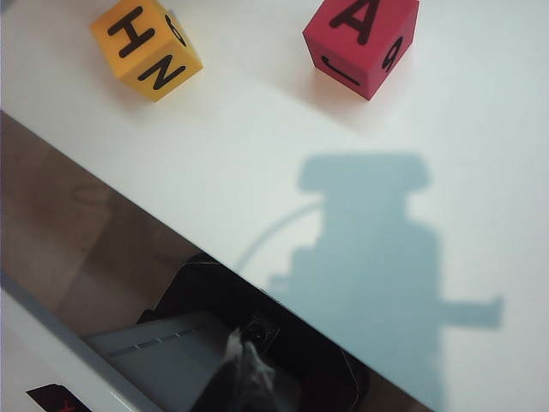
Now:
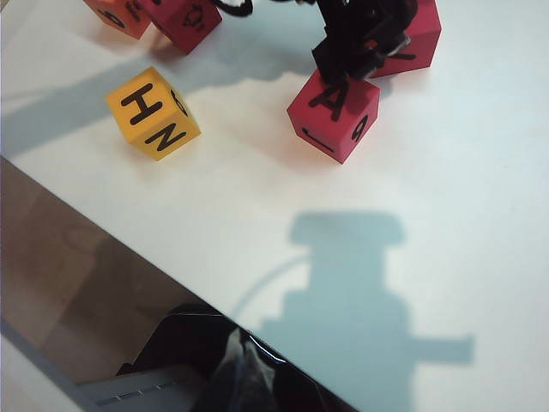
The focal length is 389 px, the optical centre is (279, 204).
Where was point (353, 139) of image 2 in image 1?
[384, 68]
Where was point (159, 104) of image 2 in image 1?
[152, 31]
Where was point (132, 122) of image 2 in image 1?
[121, 54]
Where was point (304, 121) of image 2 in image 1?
[323, 47]
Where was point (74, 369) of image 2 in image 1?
[98, 314]
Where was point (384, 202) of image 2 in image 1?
[419, 145]
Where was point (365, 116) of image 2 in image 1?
[400, 38]
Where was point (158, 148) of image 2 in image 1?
[154, 87]
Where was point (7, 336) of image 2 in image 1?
[11, 292]
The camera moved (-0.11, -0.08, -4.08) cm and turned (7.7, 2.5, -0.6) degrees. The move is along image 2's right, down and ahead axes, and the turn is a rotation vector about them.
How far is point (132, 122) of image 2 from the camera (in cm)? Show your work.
Same point in image 1: (121, 54)
Lens distortion: small
With the camera's turn undone = (121, 54) rotated by (-7.7, -2.5, 0.6) degrees = (109, 108)
Shift in x = 109 - 132 = -23 px
Pixels from centre = 109 - 279 = -170 px
Depth = (focal length * move right - pixels from centre * move ahead) / shift = (389 * (-0.11) - (-170) * (-4.08)) / (-23) = (-42.79 - 693.6) / (-23) = -736.39 / (-23) = 32.0 cm
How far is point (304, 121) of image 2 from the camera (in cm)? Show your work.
Same point in image 1: (323, 47)
Lens distortion: small
With the camera's turn undone = (323, 47) rotated by (-7.7, -2.5, 0.6) degrees = (306, 106)
Shift in y = 106 - 121 = -15 px
Pixels from centre = 106 - 204 = -98 px
Depth = (focal length * move down - pixels from centre * move ahead) / shift = (389 * (-0.08) - (-98) * (-4.08)) / (-15) = (-31.12 - 399.84) / (-15) = -430.96 / (-15) = 28.7 cm
